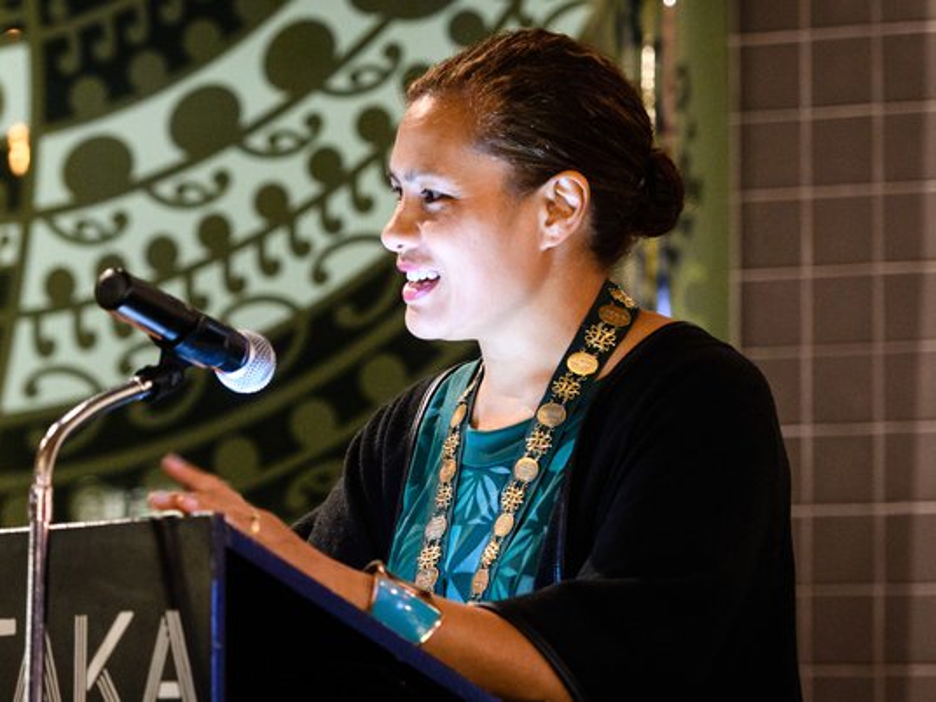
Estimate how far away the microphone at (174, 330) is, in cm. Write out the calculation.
Edges: (94, 287), (273, 377)
True size across the line of sight ≈ 12.3 cm
Apparent size = √((273 − 94)² + (377 − 287)²) = 200 px
Focal length ≈ 3910 px
Depth = focal length × true size ÷ apparent size = 3910 × 12.3 ÷ 200 = 240.5 cm
